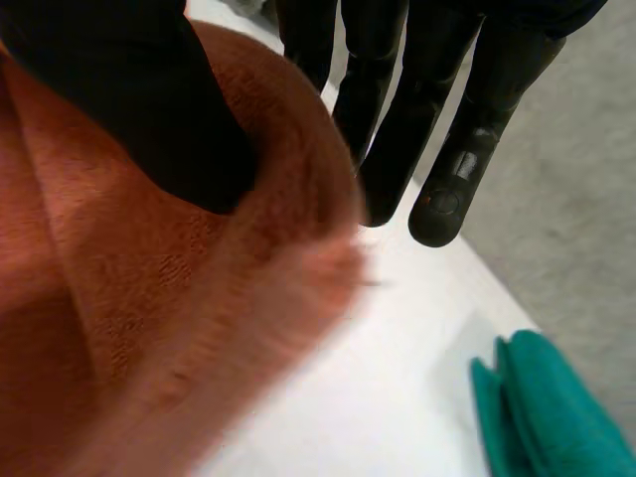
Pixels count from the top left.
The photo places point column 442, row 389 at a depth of 30.6 cm.
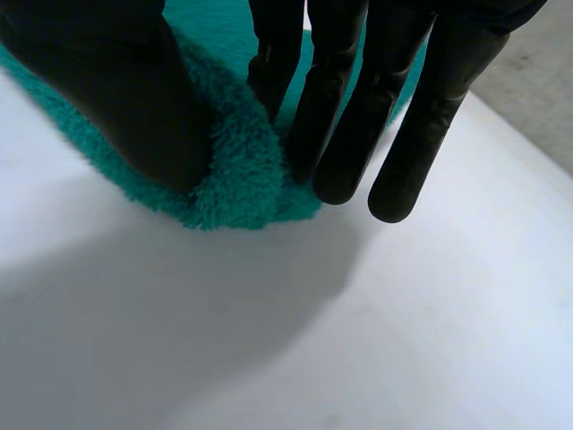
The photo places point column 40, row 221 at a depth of 10.0 cm.
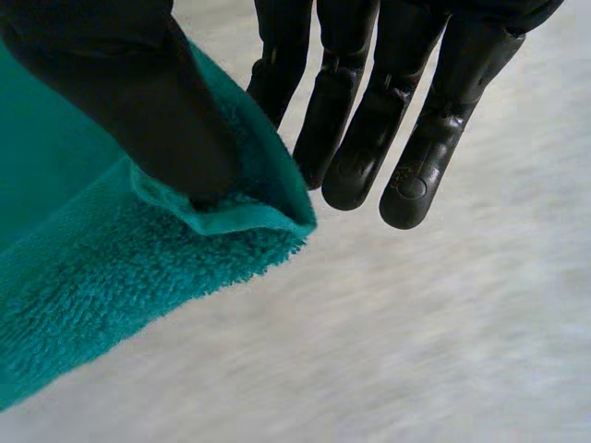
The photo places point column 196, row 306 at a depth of 52.7 cm.
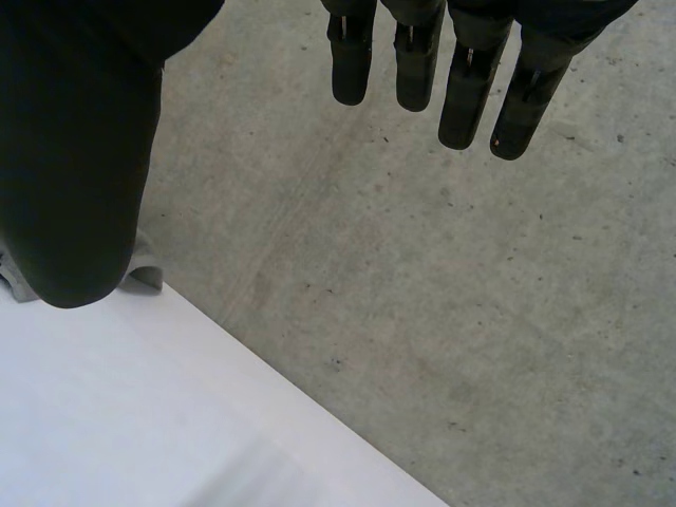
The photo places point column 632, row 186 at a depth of 58.8 cm.
